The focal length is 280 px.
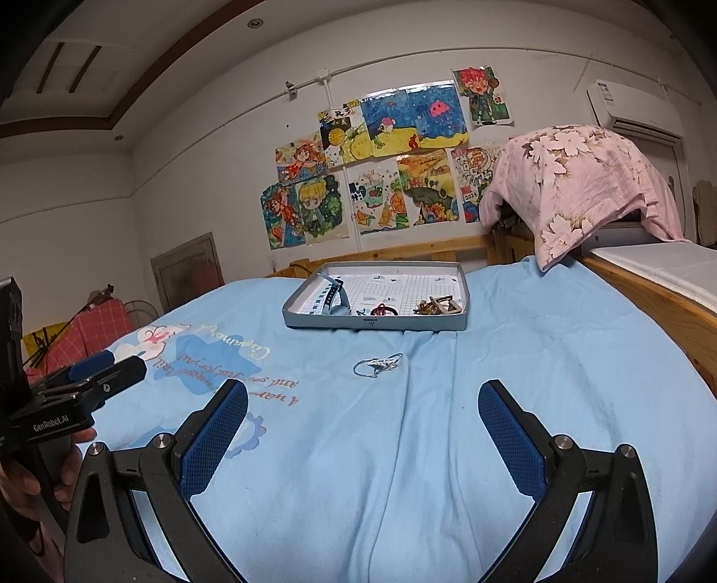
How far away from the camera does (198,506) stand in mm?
147

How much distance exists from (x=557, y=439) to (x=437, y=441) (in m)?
0.18

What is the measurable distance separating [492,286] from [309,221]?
1149mm

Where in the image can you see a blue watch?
(336, 299)

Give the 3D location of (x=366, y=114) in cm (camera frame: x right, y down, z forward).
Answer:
(2.7, -95.8, 116.8)

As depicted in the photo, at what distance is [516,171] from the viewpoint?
1.901ft

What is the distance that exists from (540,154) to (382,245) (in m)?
0.94

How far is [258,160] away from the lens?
139.6cm

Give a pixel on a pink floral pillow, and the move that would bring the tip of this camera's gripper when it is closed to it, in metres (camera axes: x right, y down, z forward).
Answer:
(578, 184), offset (0.462, -0.288, 0.280)

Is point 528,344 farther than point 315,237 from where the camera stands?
No

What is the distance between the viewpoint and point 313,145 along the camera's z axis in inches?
50.83

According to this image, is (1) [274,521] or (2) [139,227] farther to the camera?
(2) [139,227]

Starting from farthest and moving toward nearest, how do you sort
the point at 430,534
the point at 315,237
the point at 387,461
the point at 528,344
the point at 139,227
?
the point at 139,227 > the point at 315,237 > the point at 528,344 > the point at 387,461 > the point at 430,534

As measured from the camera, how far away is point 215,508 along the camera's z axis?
0.15m

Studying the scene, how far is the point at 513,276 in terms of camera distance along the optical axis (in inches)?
19.00

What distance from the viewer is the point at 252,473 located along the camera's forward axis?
0.18 metres

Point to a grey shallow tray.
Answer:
(296,321)

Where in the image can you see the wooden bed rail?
[663, 296]

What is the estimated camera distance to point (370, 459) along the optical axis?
0.20 metres

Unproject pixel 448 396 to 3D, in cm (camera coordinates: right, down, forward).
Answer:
(9.2, 9.9, 27.1)

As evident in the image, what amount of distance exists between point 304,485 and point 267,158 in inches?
64.00
